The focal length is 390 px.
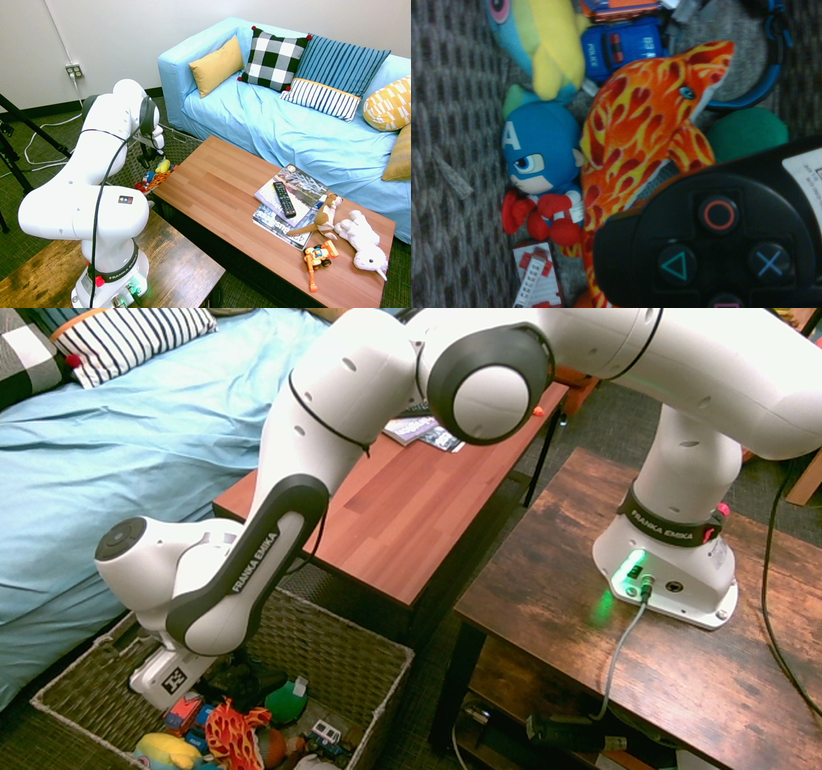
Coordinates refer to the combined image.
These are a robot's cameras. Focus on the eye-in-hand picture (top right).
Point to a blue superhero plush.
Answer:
[536, 161]

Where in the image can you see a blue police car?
[623,42]

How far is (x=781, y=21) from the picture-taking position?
397 mm

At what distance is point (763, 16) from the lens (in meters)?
0.403

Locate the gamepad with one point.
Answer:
(713, 240)

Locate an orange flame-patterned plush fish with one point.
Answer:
[648, 123]

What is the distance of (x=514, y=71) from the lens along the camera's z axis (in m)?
0.418

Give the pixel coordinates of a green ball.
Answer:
(748,131)
